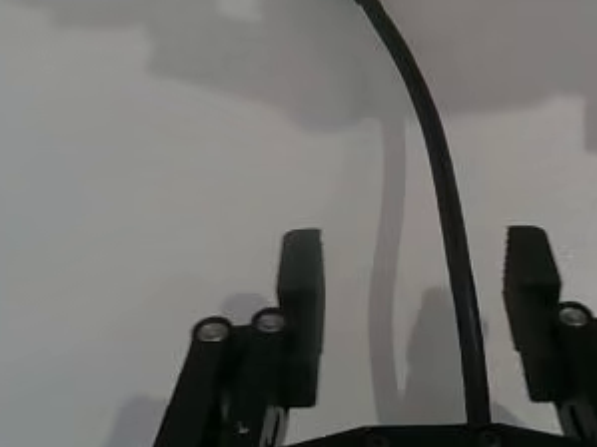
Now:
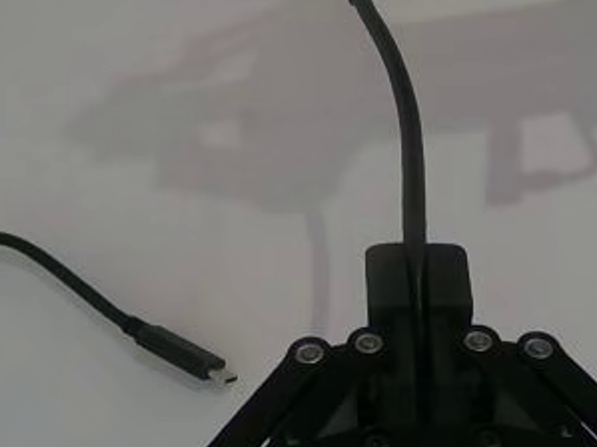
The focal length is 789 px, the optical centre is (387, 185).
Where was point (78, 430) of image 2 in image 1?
out of view
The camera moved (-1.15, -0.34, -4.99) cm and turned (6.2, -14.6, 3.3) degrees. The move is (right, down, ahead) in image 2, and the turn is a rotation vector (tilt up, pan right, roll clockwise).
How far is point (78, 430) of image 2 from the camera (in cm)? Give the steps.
In image 1: out of view, so can't triangulate
Estimated depth ≈ 24.5 cm
